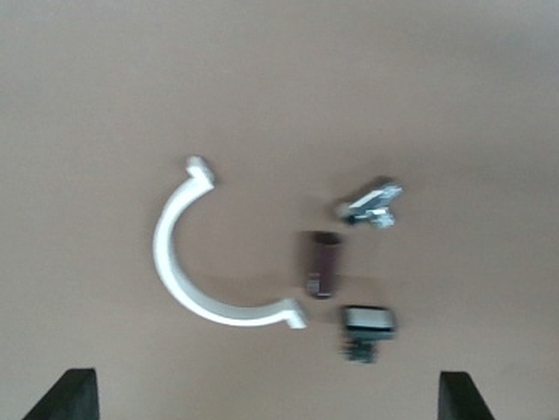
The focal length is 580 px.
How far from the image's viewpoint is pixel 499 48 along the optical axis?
496 mm

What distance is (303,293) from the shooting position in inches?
23.43

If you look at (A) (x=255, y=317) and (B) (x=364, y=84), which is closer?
(B) (x=364, y=84)

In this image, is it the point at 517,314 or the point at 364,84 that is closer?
the point at 364,84

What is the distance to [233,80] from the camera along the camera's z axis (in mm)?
508

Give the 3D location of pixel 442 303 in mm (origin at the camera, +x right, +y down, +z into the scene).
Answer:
(170, 97, 601)

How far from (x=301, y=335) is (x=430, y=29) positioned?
1.086 feet

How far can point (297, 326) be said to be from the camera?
59.2cm

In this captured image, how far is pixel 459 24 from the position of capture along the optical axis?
488 millimetres

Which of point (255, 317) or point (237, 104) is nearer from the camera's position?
point (237, 104)

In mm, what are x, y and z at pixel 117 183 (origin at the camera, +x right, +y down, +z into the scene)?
(-150, -25, 547)

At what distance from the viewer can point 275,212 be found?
559mm

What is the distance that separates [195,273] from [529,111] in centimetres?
35.5

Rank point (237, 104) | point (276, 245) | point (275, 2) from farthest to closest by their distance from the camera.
point (276, 245)
point (237, 104)
point (275, 2)

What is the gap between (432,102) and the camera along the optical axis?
51.6 cm

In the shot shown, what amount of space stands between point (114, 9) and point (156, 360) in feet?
1.171

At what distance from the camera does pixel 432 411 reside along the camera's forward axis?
65.8cm

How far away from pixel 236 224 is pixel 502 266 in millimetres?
273

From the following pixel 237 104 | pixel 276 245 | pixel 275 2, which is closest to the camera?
pixel 275 2

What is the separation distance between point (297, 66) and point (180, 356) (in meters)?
0.327

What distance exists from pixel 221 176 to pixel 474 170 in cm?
23.9

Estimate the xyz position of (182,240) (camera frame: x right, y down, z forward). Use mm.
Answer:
(-94, 29, 571)

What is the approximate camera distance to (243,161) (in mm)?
539
